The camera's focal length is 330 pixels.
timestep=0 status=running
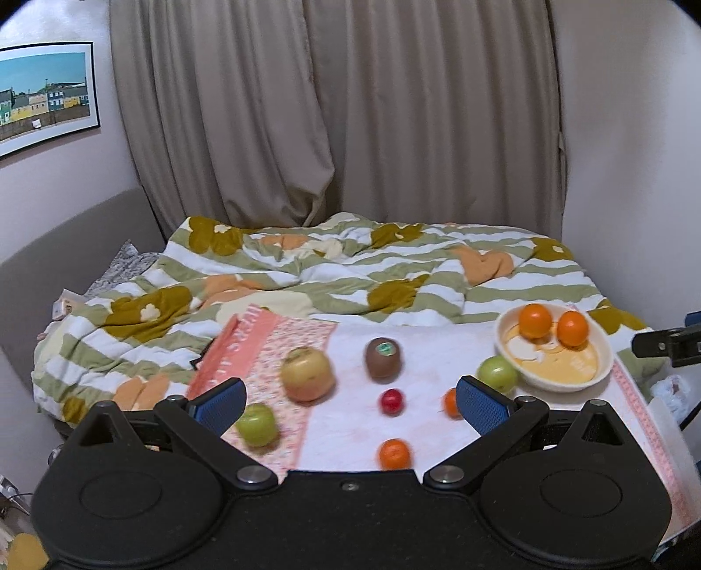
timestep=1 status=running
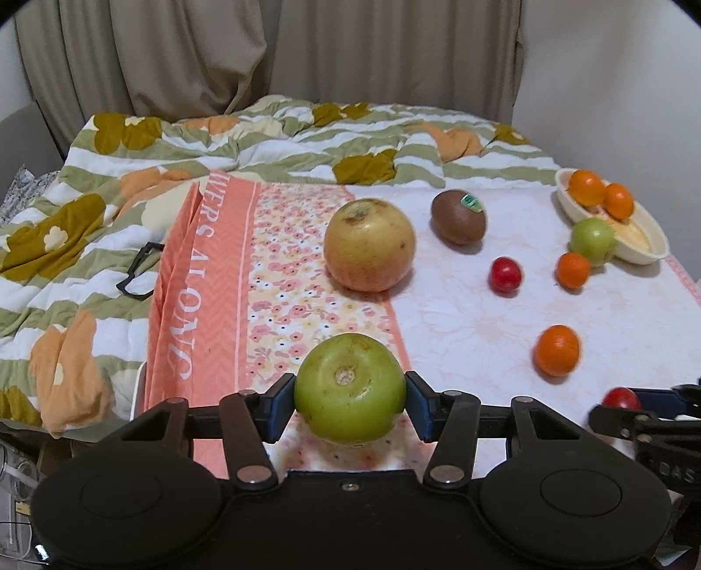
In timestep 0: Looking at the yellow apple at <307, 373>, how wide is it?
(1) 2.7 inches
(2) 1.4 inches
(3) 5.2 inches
1
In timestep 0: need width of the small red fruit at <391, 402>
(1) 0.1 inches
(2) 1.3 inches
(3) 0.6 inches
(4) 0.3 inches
2
